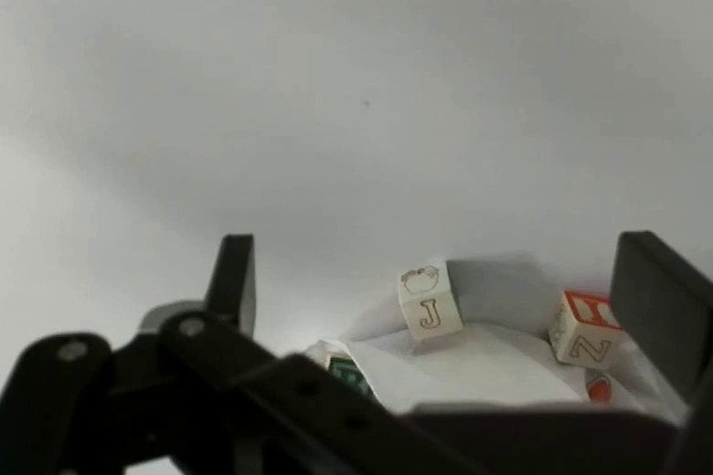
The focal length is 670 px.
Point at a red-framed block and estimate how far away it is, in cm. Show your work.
Location: (585, 331)
Endpoints: (577, 366), (599, 295)
Span in pixels = sqrt((599 - 577)^2 + (366 - 295)^2) = 74 px
Actual span ≈ 4.3 cm
Depth = focal length * actual span / span in pixels = 670 * 4.3 / 74 = 38.9 cm
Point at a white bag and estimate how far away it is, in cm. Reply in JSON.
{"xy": [466, 365], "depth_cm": 37.6}
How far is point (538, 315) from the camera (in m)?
0.41
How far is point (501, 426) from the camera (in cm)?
9.3
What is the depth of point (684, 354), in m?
0.13
